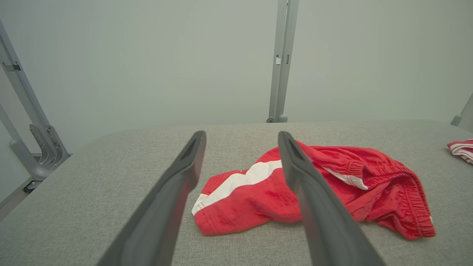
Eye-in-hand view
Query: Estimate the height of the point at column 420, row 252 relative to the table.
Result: 0.0 centimetres
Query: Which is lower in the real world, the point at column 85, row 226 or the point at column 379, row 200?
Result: the point at column 85, row 226
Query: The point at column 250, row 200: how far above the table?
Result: 3.4 centimetres
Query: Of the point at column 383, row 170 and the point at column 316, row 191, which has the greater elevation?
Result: the point at column 316, row 191
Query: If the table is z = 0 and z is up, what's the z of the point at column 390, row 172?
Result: 5.0 centimetres
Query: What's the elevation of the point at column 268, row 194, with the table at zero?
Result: 3.0 centimetres
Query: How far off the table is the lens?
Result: 23.1 centimetres
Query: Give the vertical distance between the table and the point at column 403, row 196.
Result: 3.1 centimetres
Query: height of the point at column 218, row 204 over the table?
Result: 2.5 centimetres
